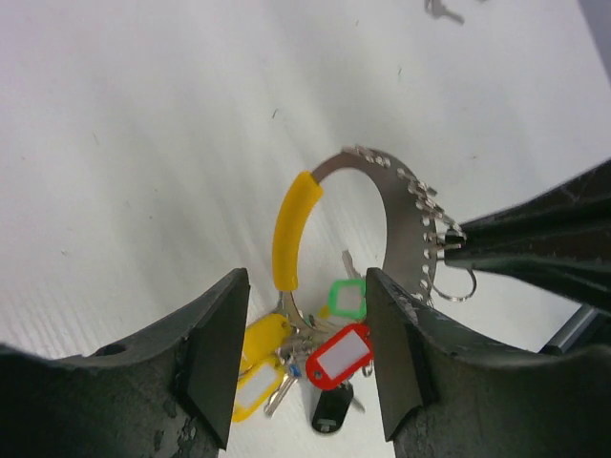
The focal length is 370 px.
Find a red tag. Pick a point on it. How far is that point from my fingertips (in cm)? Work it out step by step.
Where the fingertips would meet: at (305, 276), depth ≈ 14.9 cm
Red tag: at (347, 352), depth ≈ 20.2 cm
Forward = object depth - fingertip depth = 20.2 - 14.9 = 5.3 cm
Right of the fingertips ≈ 2.2 cm
Down from the fingertips ≈ 4.8 cm
Straight-line distance = √(forward² + right² + down²) = √(5.3² + 2.2² + 4.8²) = 7.5 cm
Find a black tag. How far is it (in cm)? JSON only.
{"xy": [334, 403], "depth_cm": 25.6}
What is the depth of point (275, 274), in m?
0.221
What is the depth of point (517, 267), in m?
0.154
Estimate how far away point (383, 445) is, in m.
0.282
